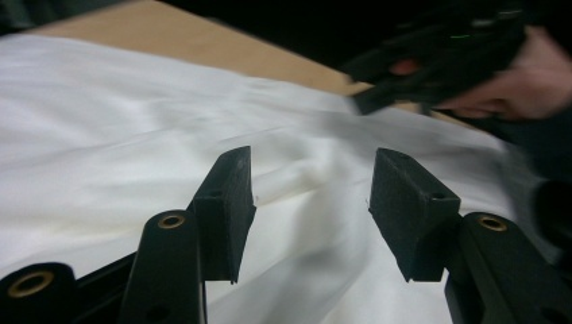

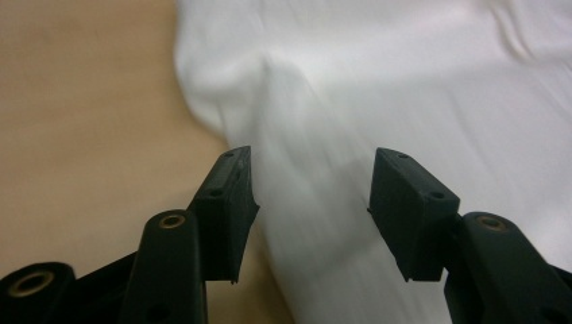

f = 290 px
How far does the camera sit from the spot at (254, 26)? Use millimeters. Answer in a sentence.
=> Along the camera's viewing axis, the spot at (254, 26) is 205 mm out.
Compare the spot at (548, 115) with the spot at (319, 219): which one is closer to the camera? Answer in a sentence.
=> Of the spot at (548, 115) and the spot at (319, 219), the one in front from the camera's view is the spot at (319, 219).
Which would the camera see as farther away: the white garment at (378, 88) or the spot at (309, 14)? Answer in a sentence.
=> Of the white garment at (378, 88) and the spot at (309, 14), the more distant from the viewpoint is the spot at (309, 14).
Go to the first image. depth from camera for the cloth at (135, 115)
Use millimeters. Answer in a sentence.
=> Relative to the camera, the cloth at (135, 115) sits at a depth of 307 mm.
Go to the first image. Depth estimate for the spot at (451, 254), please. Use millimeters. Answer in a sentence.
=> The distance between the lens and the spot at (451, 254) is 74 mm.
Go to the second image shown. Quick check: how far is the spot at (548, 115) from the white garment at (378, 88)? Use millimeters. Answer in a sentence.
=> Measured in 3D, the distance from the spot at (548, 115) to the white garment at (378, 88) is 102 mm.
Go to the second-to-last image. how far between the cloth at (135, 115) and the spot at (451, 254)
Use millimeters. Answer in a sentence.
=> A string stretched from the cloth at (135, 115) to the spot at (451, 254) would measure 316 mm.
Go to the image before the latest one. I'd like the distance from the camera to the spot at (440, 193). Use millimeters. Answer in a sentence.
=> The spot at (440, 193) sits 75 mm from the camera.
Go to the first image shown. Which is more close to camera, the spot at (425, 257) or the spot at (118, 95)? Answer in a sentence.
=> The nearer to the camera, of the spot at (425, 257) and the spot at (118, 95), is the spot at (425, 257).
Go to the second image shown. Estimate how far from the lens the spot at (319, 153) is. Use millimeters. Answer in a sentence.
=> Along the camera's viewing axis, the spot at (319, 153) is 154 mm out.
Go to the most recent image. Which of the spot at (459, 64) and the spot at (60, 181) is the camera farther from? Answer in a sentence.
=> Given the spot at (459, 64) and the spot at (60, 181), the farther one from the lens is the spot at (459, 64).
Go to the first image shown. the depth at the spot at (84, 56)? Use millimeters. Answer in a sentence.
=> The estimated depth of the spot at (84, 56) from the camera is 371 mm.
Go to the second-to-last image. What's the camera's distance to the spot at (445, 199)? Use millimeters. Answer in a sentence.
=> The image puts the spot at (445, 199) at a depth of 72 mm.
